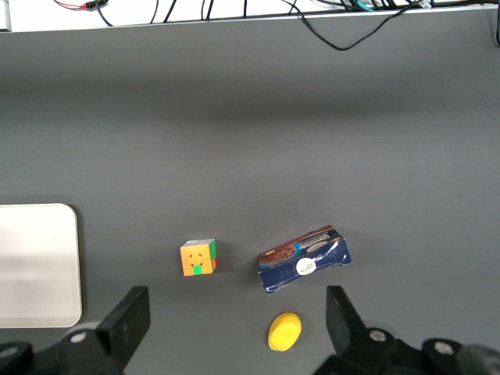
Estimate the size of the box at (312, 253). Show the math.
True span ≈ 15.7 cm
Endpoints: (260, 274), (345, 241)
Span in the image = √((345 − 260)² + (274 − 241)²) = 91 px
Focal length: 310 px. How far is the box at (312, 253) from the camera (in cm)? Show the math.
Distance from the camera = focal length × true span / span in the image = 310 × 15.7 / 91 = 53.5 cm
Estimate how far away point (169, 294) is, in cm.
64.4
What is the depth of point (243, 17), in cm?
60.7
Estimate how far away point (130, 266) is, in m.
0.64
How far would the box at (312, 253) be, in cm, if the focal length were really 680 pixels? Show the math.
Distance from the camera = focal length × true span / span in the image = 680 × 15.7 / 91 = 117.3 cm
